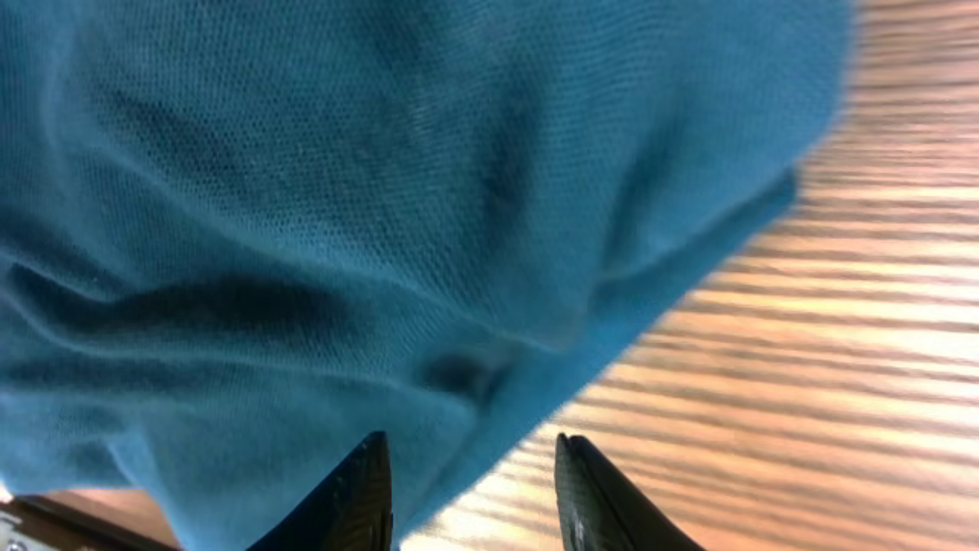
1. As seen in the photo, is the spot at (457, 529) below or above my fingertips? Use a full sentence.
The spot at (457, 529) appears below the fingertips in the photo.
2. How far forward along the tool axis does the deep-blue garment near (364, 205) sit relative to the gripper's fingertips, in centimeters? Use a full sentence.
Counting only the direction the gripper points, the deep-blue garment near (364, 205) is ahead of the jaw tips by 3.4 cm.
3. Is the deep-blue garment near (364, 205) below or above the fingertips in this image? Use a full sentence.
The deep-blue garment near (364, 205) appears above the fingertips in the image.
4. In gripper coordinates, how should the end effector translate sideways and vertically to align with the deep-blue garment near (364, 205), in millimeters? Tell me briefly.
Go 27 mm to the left and 39 mm up.
